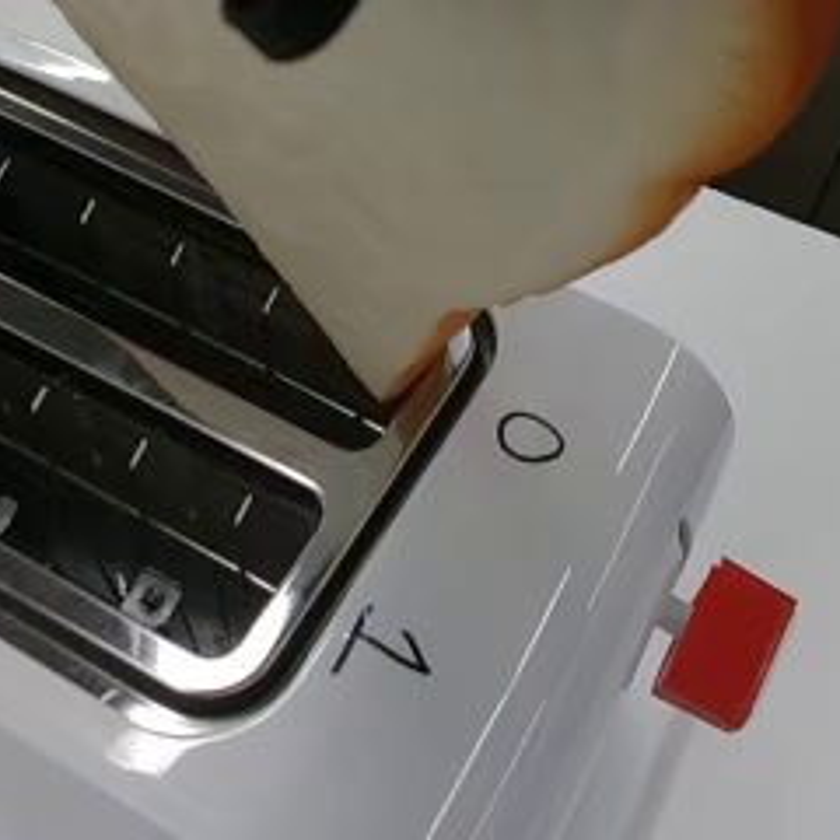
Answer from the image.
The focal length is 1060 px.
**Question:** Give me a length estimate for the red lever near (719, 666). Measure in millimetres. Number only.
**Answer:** 35

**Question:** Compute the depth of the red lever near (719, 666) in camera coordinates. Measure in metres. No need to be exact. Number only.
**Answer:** 0.23

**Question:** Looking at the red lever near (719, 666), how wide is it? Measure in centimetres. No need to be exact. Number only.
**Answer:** 2

